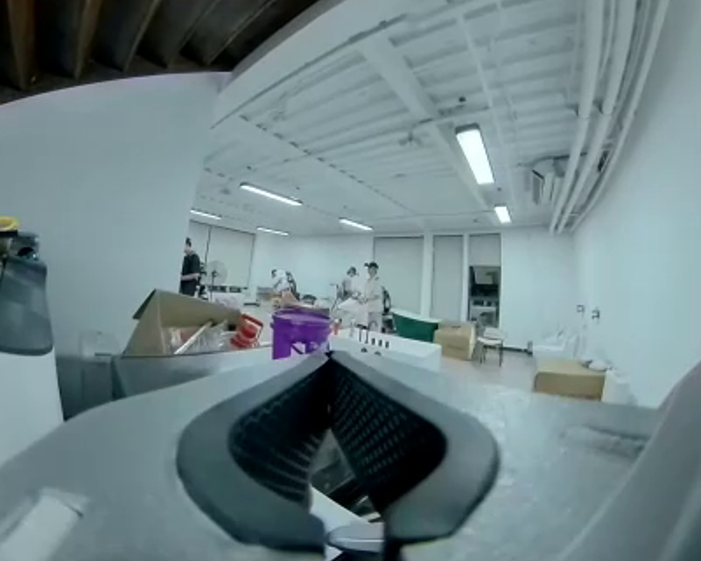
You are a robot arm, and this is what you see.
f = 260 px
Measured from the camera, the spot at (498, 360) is 4.84 m away.
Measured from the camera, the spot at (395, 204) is 4.62 m away.
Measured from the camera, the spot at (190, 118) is 1.38 m away.
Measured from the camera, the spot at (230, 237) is 5.03 m away.
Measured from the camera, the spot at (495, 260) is 5.16 m away.
